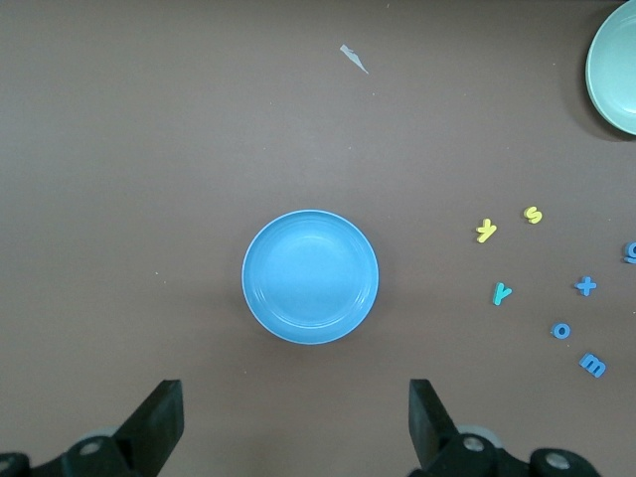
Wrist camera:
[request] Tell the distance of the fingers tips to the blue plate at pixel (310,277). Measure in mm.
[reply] about 410 millimetres
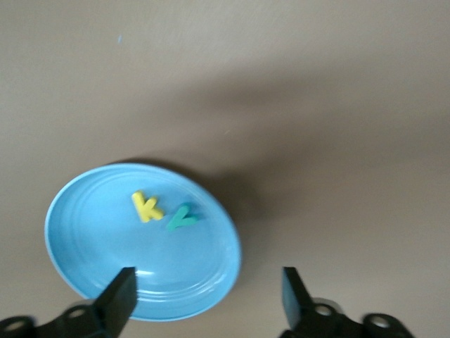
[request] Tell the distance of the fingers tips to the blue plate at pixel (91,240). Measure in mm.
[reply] about 186 millimetres
